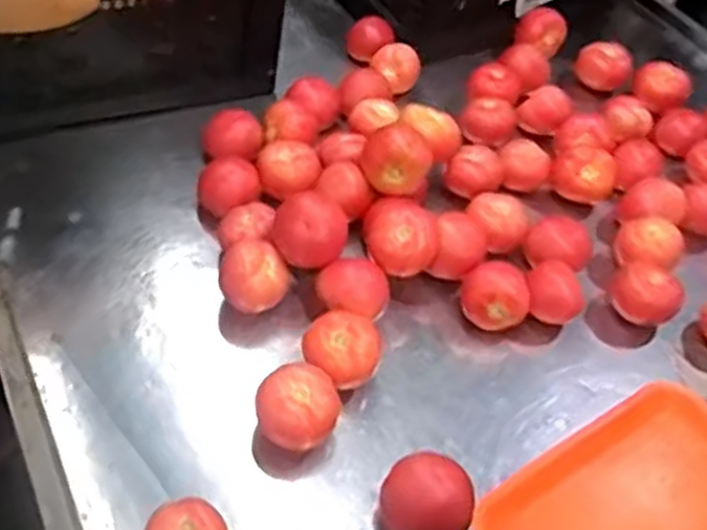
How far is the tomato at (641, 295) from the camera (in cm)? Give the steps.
Endpoints: (607, 294), (684, 294)
Physical size ≈ 7.8 cm
Size in the image = 684 - 607 = 77 px
Focal length ≈ 800 px
Distance from the camera = focal length * physical size / size in the image = 800 * 7.8 / 77 = 81.0 cm
